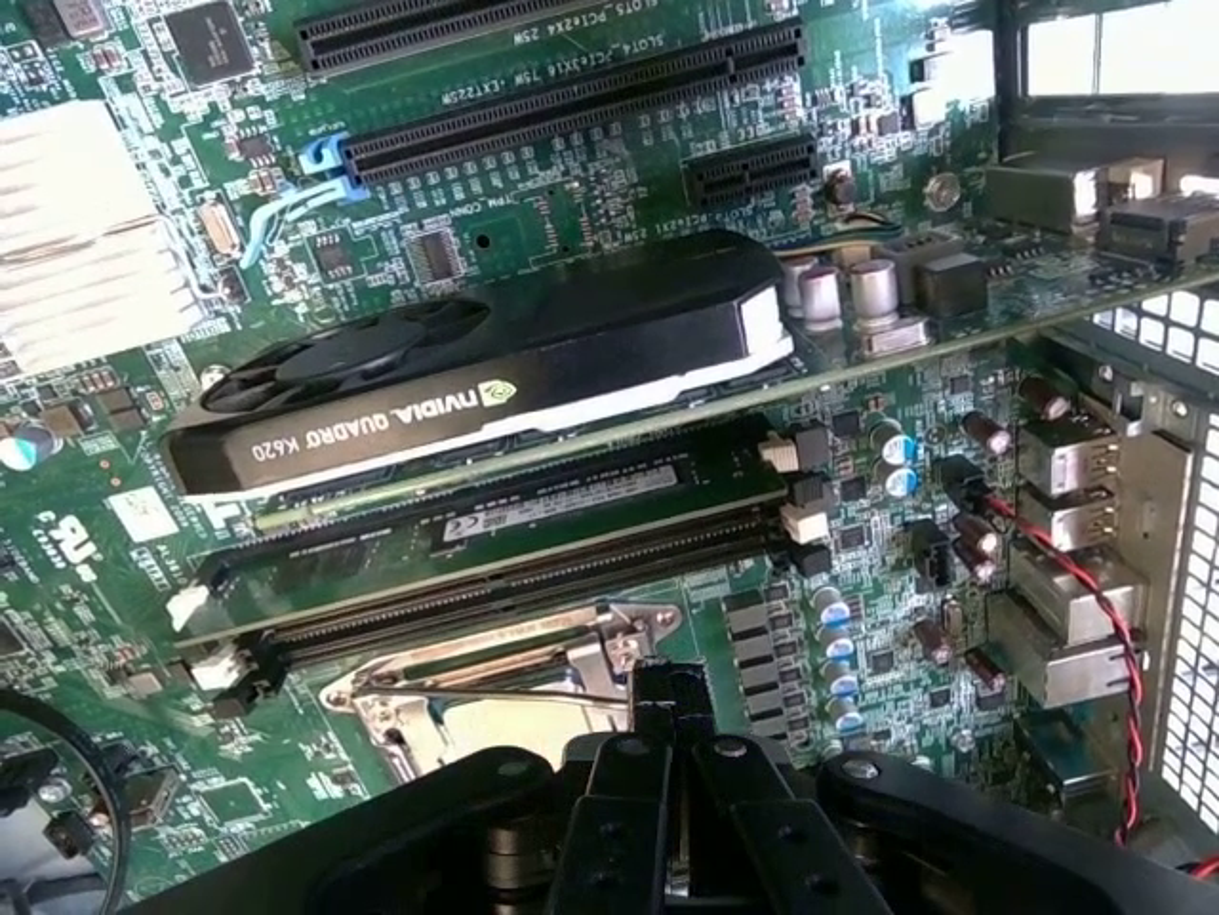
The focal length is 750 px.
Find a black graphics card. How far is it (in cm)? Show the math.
Pixel: (568, 344)
Opposite edges: (163, 441), (776, 295)
Size in the image = sqrt((776 - 163)^2 + (441 - 295)^2) = 630 px
True size: about 8.5 cm
Distance = focal length * true size / size in the image = 750 * 8.5 / 630 = 10.1 cm
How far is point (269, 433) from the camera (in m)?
0.099
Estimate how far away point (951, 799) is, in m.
0.092
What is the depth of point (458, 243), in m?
0.157
